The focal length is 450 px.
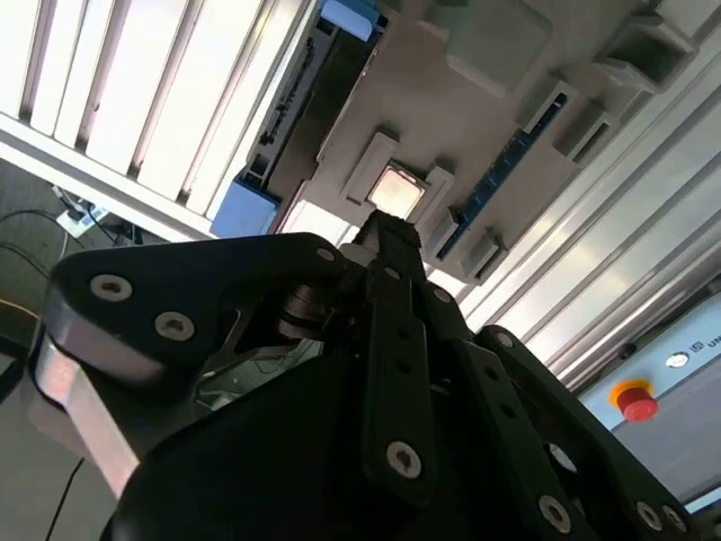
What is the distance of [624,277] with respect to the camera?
375 mm

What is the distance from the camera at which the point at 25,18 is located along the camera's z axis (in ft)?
0.94

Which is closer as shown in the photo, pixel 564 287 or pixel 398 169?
pixel 398 169

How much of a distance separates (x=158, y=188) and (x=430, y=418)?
329 mm

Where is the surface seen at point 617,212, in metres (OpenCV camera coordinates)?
(0.201, -0.043, 0.344)

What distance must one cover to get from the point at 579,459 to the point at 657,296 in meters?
0.36

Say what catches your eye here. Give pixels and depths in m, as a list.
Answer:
- disk (295, 95): 0.159 m

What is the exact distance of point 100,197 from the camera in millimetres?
348

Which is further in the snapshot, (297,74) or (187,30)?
(187,30)

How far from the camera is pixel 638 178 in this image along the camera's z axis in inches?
12.98

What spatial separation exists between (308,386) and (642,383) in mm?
411

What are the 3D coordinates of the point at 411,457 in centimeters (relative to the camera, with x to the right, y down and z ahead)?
(0.8, 2.8, 6.6)

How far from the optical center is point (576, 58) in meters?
0.28

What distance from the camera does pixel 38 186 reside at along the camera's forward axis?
4.058ft

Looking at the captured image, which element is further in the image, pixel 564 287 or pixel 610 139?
pixel 564 287

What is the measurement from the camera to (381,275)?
0.11 m

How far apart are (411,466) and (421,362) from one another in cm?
2.5

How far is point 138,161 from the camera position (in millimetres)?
337
